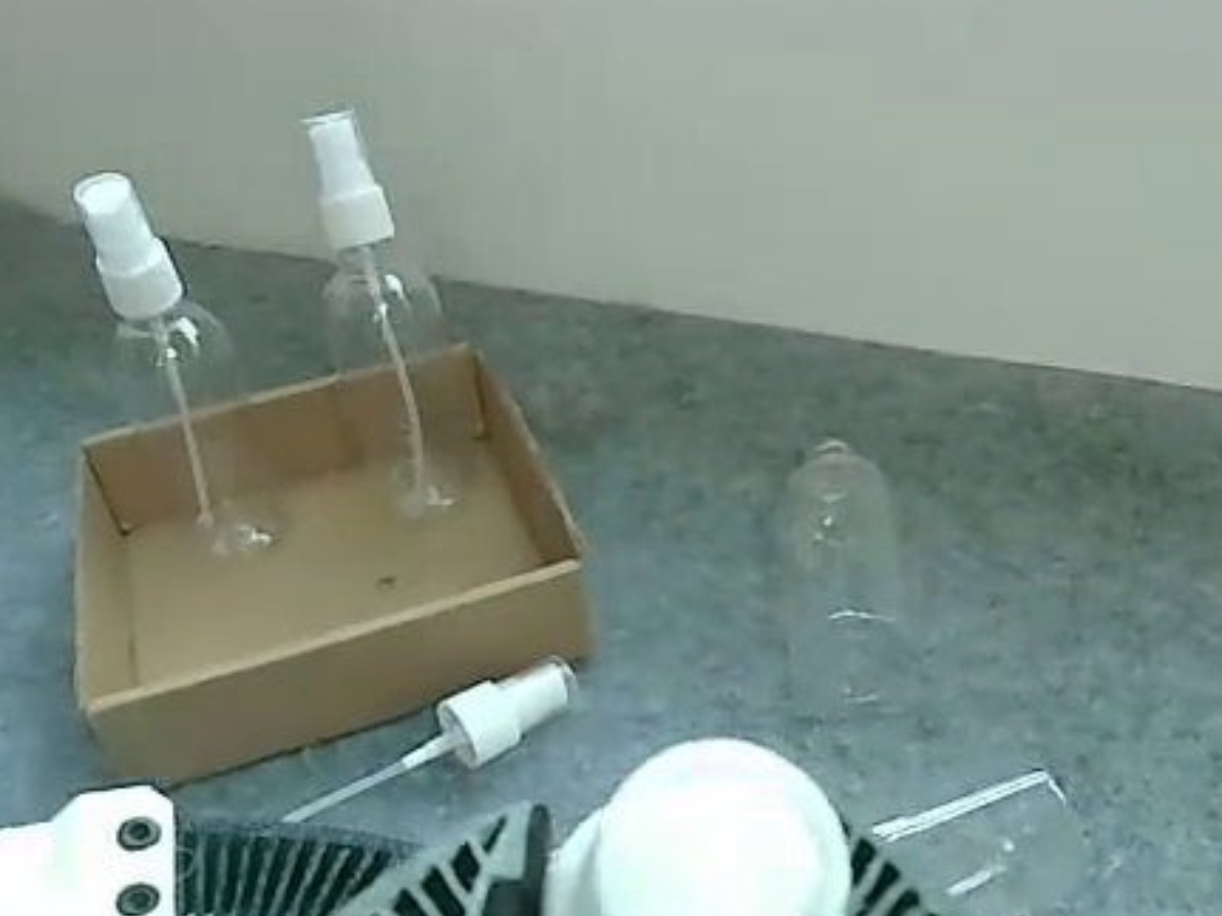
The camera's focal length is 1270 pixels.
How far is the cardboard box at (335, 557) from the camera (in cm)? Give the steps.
Real size: about 15.8 cm
Edge pixels: (77, 624), (563, 500)
Size in the image = sqrt((563 - 77)^2 + (624 - 500)^2) = 502 px
Distance = focal length * real size / size in the image = 1270 * 15.8 / 502 = 40.0 cm
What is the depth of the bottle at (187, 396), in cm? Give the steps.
Real size: about 14.3 cm
Edge pixels: (104, 174), (246, 554)
Size in the image = sqrt((246 - 104)^2 + (554 - 174)^2) = 406 px
Distance = focal length * real size / size in the image = 1270 * 14.3 / 406 = 44.7 cm
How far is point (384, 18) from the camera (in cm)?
55.0
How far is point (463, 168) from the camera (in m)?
0.58
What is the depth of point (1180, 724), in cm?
38.6
